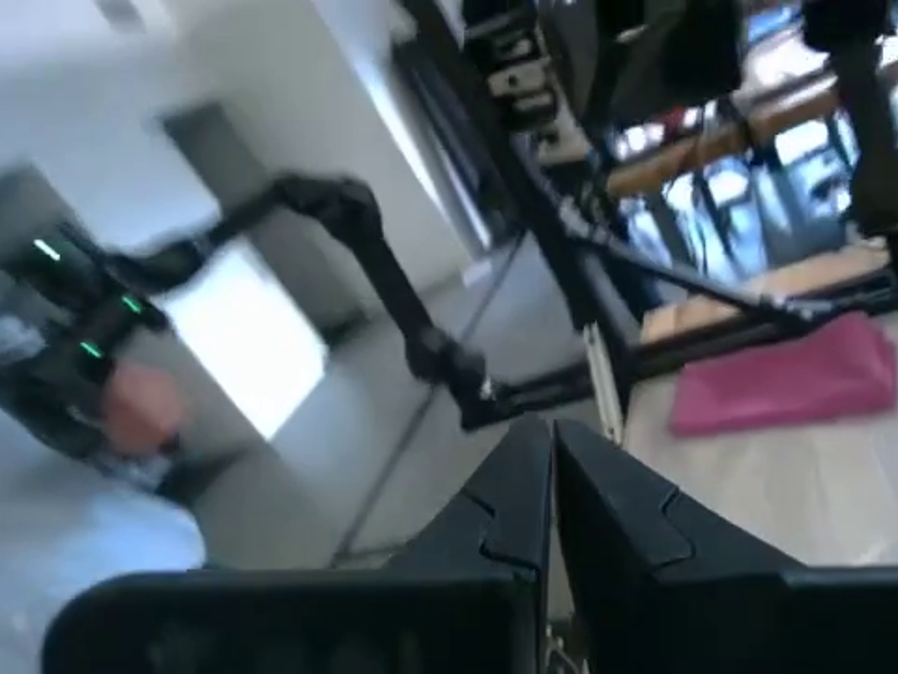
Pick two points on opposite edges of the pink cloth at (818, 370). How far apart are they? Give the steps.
Actual span ≈ 23.4 cm
Edge pixels: (676, 393), (896, 358)
Span in pixels = √((896 − 676)² + (393 − 358)²) = 223 px
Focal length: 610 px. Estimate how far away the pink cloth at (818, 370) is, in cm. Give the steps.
Distance = focal length × actual span ÷ span in pixels = 610 × 23.4 ÷ 223 = 64.0 cm
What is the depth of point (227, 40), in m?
4.02
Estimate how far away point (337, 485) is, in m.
3.03
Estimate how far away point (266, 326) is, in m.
4.14
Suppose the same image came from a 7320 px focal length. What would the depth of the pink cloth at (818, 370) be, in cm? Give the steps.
Distance = focal length × actual span ÷ span in pixels = 7320 × 23.4 ÷ 223 = 768.1 cm
